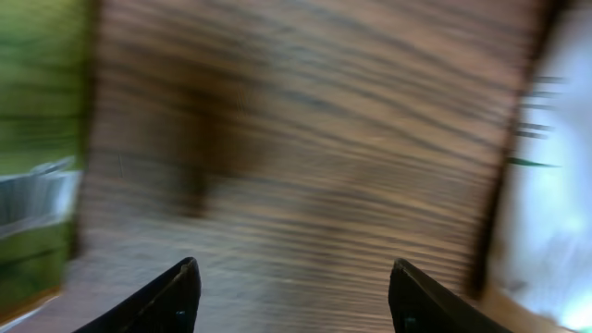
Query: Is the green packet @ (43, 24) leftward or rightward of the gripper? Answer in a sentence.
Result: Relative to my fingers, the green packet @ (43, 24) is on my left.
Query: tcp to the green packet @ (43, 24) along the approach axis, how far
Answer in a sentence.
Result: Along the gripper's pointing direction, the green packet @ (43, 24) lies ahead of the fingertips by 0.7cm.
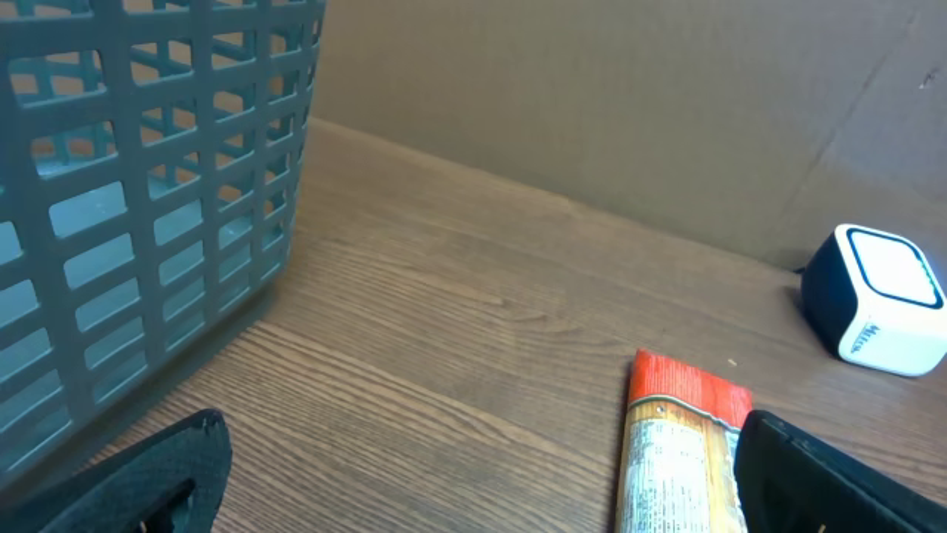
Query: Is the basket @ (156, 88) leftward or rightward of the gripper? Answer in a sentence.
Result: Relative to my fingers, the basket @ (156, 88) is on my left.
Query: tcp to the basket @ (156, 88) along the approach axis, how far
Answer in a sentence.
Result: Along the gripper's pointing direction, the basket @ (156, 88) lies ahead of the fingertips by 11.2cm.
